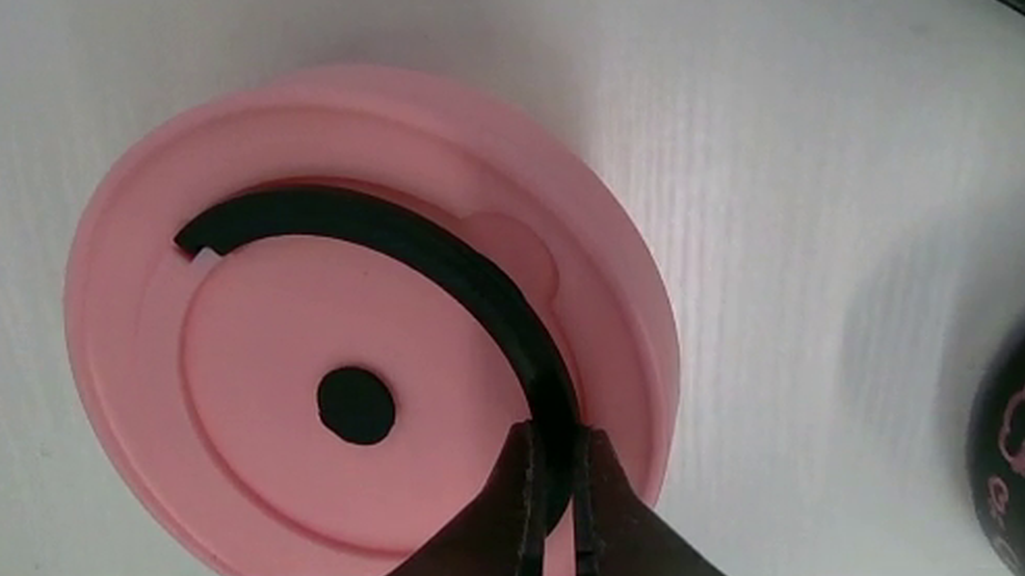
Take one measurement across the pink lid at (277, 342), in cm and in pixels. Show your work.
Physical size ≈ 11.1 cm
Endpoints: (81, 398), (642, 241)
Size in the image = sqrt((642 - 81)^2 + (398 - 241)^2) = 583 px
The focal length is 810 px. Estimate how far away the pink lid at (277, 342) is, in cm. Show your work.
Depth = focal length * physical size / size in the image = 810 * 11.1 / 583 = 15.4 cm
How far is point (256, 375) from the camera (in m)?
0.155
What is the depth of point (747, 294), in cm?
22.0
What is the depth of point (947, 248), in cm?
21.9
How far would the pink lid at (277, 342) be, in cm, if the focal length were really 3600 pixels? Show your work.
Depth = focal length * physical size / size in the image = 3600 * 11.1 / 583 = 68.5 cm
